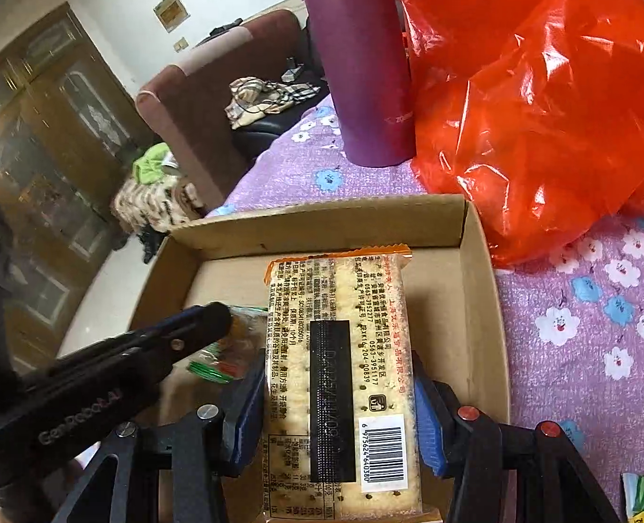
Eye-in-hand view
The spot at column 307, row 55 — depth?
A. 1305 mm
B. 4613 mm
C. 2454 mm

A

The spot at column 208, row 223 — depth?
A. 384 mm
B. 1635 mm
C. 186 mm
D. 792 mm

C

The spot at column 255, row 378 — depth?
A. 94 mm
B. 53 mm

A

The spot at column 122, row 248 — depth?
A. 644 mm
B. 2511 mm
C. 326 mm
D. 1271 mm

B

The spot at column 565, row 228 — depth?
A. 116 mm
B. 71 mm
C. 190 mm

A

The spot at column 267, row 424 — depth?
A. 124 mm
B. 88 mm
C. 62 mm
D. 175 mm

B

